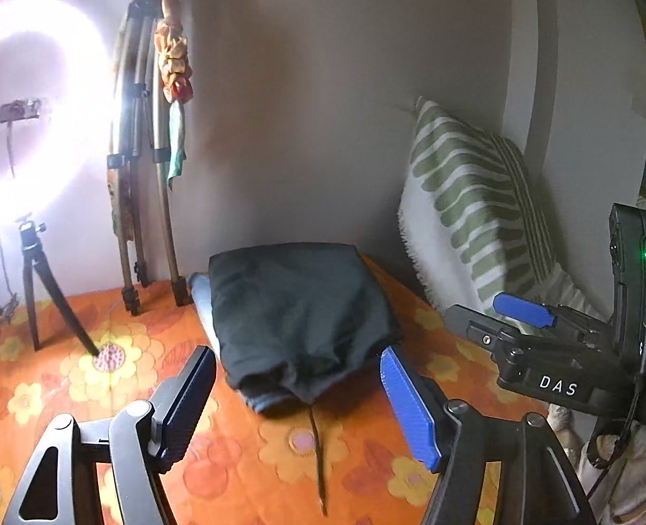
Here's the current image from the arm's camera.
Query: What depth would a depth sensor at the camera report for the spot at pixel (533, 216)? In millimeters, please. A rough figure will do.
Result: Around 745 mm.
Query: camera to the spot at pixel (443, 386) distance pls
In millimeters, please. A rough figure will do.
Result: Approximately 378 mm.
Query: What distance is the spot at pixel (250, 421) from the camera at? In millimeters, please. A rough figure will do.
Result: Somewhere near 286 mm.
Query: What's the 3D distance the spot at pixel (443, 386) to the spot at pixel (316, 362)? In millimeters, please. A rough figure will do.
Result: About 211 mm apart.
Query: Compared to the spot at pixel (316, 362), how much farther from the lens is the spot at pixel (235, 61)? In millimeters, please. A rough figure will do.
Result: Estimated 56 mm.
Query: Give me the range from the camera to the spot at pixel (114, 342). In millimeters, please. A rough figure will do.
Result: Maybe 330 mm.
